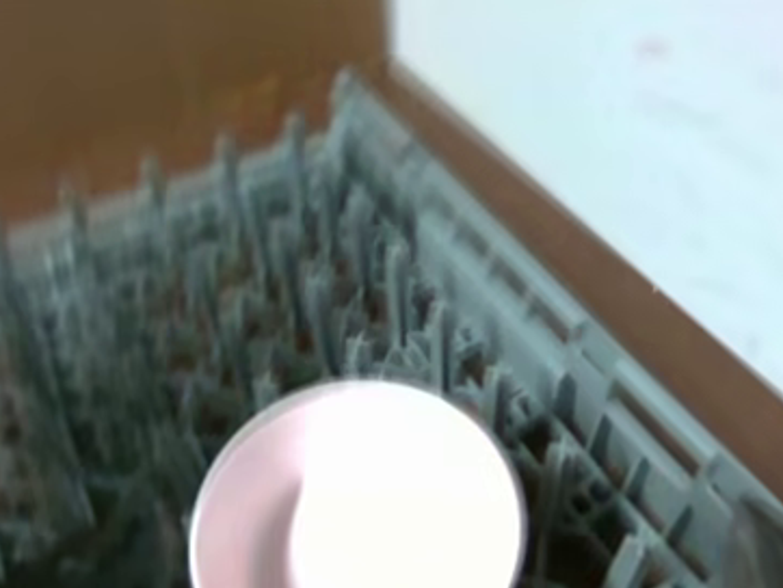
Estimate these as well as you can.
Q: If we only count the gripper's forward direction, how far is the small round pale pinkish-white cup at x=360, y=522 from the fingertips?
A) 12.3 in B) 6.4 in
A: B
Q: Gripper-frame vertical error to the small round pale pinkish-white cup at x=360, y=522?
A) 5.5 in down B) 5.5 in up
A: A
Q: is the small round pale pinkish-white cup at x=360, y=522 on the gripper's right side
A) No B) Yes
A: A
